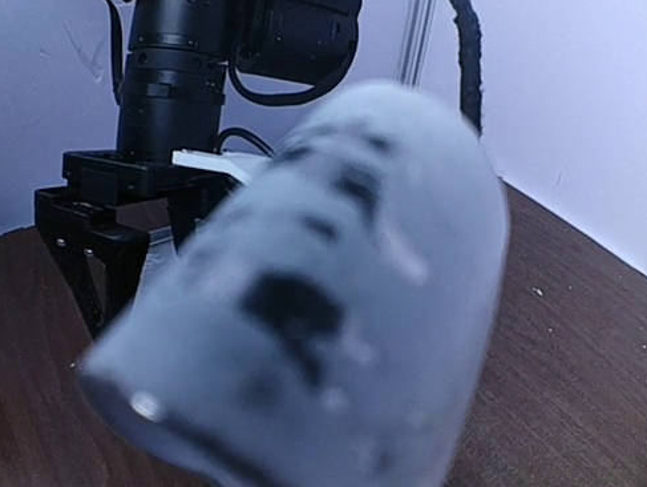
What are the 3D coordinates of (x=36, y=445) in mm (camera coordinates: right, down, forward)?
(-200, 144, 251)

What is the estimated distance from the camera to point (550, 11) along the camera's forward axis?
0.51 meters

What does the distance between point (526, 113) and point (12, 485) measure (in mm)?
721

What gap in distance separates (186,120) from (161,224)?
272 millimetres

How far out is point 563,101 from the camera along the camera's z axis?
1.782ft

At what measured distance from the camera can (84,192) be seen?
0.20m

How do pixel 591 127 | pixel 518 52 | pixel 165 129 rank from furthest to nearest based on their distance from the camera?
pixel 518 52 > pixel 591 127 > pixel 165 129

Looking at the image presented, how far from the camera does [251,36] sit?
224 mm

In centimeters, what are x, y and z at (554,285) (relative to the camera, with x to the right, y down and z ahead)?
(25.7, 4.9, 45.7)

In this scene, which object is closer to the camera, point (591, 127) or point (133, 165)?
point (133, 165)

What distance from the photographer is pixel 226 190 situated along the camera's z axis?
0.742ft

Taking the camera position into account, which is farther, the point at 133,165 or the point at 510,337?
the point at 510,337

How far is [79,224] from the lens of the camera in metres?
0.18

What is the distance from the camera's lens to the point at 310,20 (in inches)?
8.94

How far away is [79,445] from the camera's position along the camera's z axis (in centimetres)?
26.0

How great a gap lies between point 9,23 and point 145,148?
0.33 meters

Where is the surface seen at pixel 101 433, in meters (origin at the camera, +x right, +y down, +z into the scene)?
(-0.154, 0.134, 0.271)

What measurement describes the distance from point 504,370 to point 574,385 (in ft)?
0.24

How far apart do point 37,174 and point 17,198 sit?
0.132 feet

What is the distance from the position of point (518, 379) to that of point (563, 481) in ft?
0.33

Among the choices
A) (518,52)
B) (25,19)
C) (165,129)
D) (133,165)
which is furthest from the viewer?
(518,52)

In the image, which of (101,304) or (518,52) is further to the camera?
(518,52)

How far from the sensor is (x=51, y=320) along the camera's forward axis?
1.109ft
